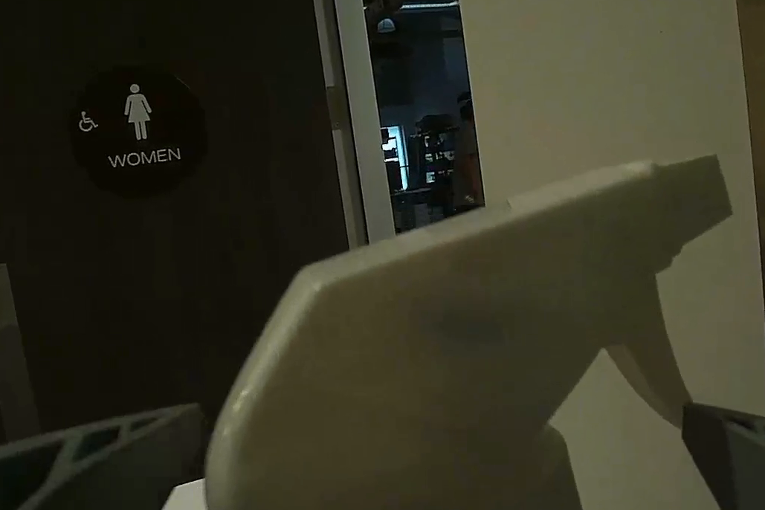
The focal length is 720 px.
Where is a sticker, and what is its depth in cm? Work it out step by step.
Pixel: (134, 126)
Opposite edges: (71, 146), (204, 115)
Apparent size = sqrt((204 - 71)^2 + (146 - 115)^2) = 137 px
Actual size ≈ 30.5 cm
Distance from the camera = focal length * actual size / apparent size = 720 * 30.5 / 137 = 160.3 cm
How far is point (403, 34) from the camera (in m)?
4.246
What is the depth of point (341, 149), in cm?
186.5
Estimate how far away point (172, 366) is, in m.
1.688
